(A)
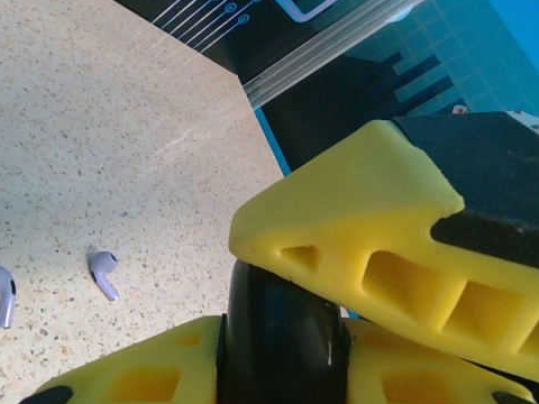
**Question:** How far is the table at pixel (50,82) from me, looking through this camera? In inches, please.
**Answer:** Approx. 13.6 inches.

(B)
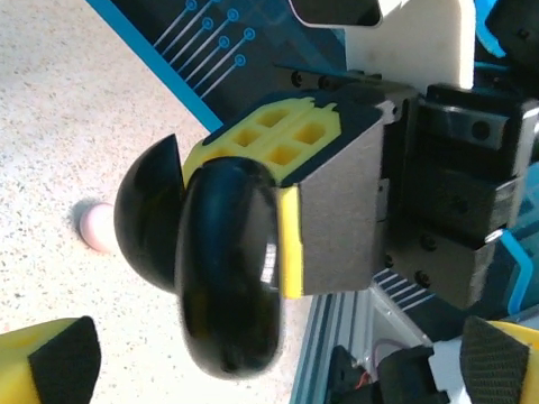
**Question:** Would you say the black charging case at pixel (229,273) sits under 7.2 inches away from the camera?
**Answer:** Yes.

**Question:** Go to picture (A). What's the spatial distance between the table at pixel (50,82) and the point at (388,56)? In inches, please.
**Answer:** Approx. 21.9 inches.

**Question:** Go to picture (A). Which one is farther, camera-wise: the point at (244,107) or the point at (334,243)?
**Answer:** The point at (244,107).

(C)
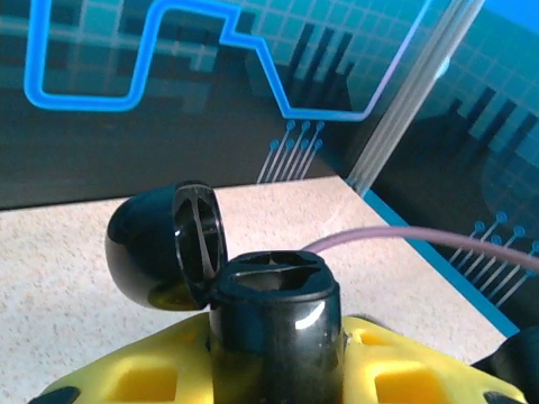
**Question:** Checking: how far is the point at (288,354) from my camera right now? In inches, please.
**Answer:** Approx. 2.7 inches.

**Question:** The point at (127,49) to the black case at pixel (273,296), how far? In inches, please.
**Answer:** Approx. 19.3 inches.

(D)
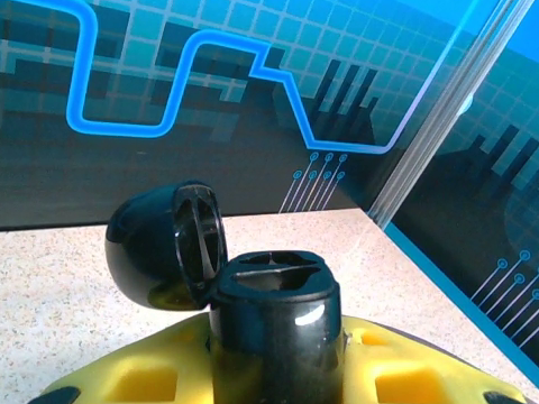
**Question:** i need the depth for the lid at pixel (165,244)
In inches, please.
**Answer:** Approx. 3.3 inches.

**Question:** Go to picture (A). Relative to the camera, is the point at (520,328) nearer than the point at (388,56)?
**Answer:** Yes.

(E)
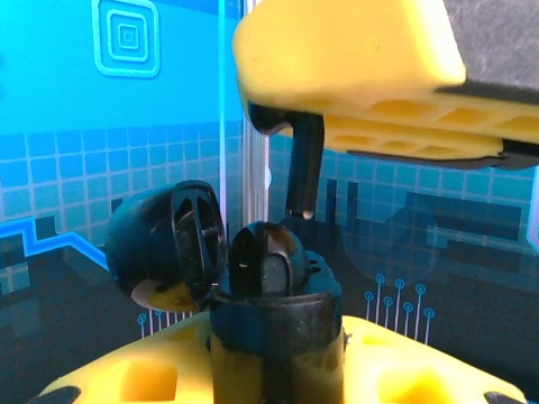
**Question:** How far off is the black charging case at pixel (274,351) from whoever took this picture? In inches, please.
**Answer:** Approx. 2.5 inches.

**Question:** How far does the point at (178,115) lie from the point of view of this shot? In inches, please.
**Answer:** Approx. 28.8 inches.

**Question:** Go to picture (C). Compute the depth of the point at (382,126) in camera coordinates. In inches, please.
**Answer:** Approx. 35.1 inches.

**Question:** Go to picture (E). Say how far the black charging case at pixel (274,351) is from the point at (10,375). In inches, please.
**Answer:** Approx. 25.0 inches.

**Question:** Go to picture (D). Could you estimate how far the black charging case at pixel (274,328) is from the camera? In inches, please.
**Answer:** Approx. 2.4 inches.

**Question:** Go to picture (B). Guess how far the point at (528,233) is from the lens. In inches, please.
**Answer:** Approx. 26.0 inches.

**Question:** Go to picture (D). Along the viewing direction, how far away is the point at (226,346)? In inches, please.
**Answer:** Approx. 2.5 inches.

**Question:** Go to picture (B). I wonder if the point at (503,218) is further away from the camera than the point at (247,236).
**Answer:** Yes.

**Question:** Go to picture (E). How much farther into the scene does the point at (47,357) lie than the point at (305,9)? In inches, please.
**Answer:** Approx. 21.1 inches.

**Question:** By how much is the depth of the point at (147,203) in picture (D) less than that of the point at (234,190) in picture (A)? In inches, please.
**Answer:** 17.6 inches.

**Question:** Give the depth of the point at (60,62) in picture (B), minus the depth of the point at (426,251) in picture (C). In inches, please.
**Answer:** -13.3 inches.

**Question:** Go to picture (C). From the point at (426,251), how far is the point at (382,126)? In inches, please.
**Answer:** Approx. 10.4 inches.

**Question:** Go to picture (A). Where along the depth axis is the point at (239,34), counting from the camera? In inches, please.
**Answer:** Approx. 26.2 inches.

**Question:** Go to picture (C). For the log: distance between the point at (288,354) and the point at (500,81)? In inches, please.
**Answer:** Approx. 31.9 inches.

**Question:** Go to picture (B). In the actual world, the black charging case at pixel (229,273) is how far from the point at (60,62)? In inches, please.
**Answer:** Approx. 20.2 inches.

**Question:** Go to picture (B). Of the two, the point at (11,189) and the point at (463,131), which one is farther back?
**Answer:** The point at (11,189).

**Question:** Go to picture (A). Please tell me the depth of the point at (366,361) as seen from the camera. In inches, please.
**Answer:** Approx. 2.9 inches.

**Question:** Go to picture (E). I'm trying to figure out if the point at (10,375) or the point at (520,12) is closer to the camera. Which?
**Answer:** The point at (520,12).

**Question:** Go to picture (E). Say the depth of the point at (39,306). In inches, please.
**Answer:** Approx. 23.1 inches.

